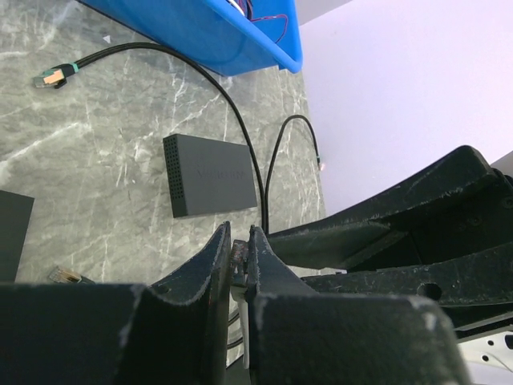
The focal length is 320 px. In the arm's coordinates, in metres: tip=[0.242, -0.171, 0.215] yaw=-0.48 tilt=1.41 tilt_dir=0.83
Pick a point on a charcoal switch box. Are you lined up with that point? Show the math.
Charcoal switch box: at (210, 176)
Where the gripper would land if lowered straight down: (36, 264)
Error right in the image ≈ 0.165 m
Error up in the image ≈ 0.139 m
Image right, in the arm's axes = (cos(yaw), sin(yaw)) = (cos(-0.48), sin(-0.48)) = (0.887, -0.462)
Image up, in the arm's axes = (-sin(yaw), cos(yaw)) = (0.462, 0.887)
Move = error right × image right + error up × image up = 0.165 × (0.887, -0.462) + 0.139 × (0.462, 0.887) = (0.211, 0.047) m
Goal = tip + move = (0.242, -0.171) + (0.211, 0.047) = (0.453, -0.124) m
Length of the move = √(0.211² + 0.047²) = 0.216 m
Lined up (within 0.02 m)? 0.216 ≥ 0.02, so no
